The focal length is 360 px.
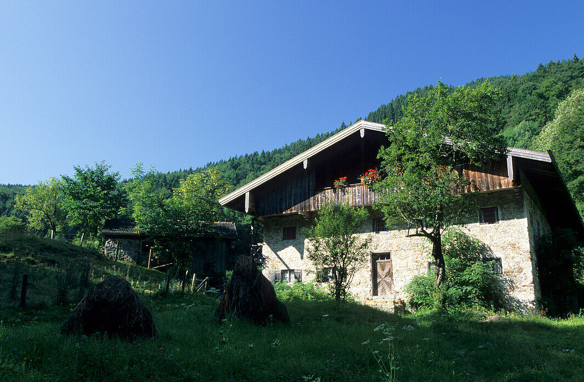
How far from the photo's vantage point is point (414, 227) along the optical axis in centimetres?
1801

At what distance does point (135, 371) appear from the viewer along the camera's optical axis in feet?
17.1

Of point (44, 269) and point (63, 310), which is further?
point (44, 269)

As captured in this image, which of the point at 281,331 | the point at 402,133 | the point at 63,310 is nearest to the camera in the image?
the point at 281,331

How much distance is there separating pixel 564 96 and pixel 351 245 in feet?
199

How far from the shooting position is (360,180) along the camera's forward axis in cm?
1879

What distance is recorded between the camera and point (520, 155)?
1483cm

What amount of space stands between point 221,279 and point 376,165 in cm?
1737

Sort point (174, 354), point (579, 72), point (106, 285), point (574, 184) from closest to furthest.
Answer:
1. point (174, 354)
2. point (106, 285)
3. point (574, 184)
4. point (579, 72)

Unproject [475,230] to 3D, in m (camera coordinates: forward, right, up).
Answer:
(16.48, 8.43, -1.80)

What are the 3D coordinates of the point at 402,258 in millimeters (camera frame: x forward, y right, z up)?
(17825, 5470, -3361)

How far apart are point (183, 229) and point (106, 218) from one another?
2053 centimetres

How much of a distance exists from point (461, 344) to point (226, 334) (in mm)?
6059

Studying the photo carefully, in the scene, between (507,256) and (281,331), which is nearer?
(281,331)

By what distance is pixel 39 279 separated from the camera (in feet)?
47.9

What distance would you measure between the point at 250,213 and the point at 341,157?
239 inches

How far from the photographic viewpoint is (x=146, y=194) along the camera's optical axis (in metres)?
30.8

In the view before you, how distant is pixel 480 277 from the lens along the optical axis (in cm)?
1488

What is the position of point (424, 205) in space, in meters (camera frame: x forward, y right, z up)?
(13.92, 5.14, -0.56)

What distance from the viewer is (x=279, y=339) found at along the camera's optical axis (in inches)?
312

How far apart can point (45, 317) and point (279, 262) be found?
1199cm

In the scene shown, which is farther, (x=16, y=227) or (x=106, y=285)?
(x=16, y=227)

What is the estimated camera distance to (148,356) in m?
5.75
